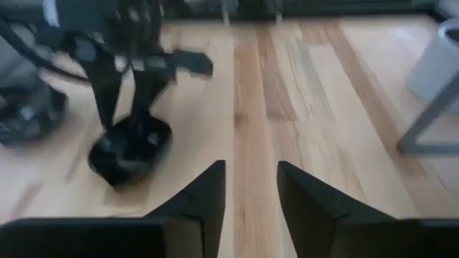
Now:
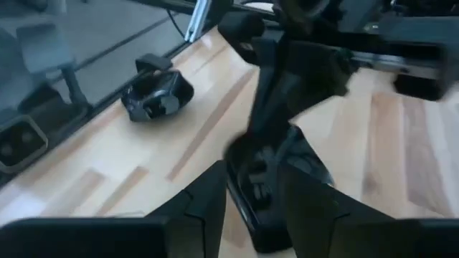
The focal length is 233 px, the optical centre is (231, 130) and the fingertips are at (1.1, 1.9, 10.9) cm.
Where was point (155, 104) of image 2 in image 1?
[29, 121]
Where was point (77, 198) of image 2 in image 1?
out of view
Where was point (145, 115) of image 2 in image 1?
[20, 134]
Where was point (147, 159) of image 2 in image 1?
[37, 174]
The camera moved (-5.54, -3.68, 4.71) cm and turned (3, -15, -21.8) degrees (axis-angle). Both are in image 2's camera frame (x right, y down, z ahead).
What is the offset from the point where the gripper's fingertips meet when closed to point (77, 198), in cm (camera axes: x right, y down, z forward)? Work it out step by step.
Match in image 1: out of view, so can't triangulate
Depth by eye: about 21.8 cm
Right of the camera: about -14.6 cm
Down from the camera: about 6.4 cm
Offset = (right, down, depth) - fingertips = (-14.6, 6.4, 21.8) - (1.1, 1.9, 10.9) = (-15.7, 4.5, 10.9) cm
Would closing now pinch that exact spot? no
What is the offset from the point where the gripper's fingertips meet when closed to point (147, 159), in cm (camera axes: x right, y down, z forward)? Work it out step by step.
Match in image 1: (37, 174)
Lens distortion: small
Corrected for the turn = (37, 174) rotated by (-3, 15, 21.8) degrees = (118, 125)
Disparity in y = 125 - 159 = -34 px
Pixels from centre = 125 - 130 = -5 px
Depth = (focal length * move down - pixels from centre * move ahead) / disparity = (233 * (-3.68) - (-5) * 4.71) / (-34) = (-857.44 - (-23.55)) / (-34) = -833.89 / (-34) = 24.5 cm
Right of the camera = (x - centre x) * depth / focal length = (147 - 231) * 24.5 / 233 = -8.8 cm
Down from the camera = (y - centre y) * depth / focal length = (159 - 130) * 24.5 / 233 = 3.0 cm
Offset = (right, down, depth) - fingertips = (-8.8, 3.0, 24.5) - (1.1, 1.9, 10.9) = (-9.9, 1.1, 13.6) cm
Would closing now pinch that exact spot? no
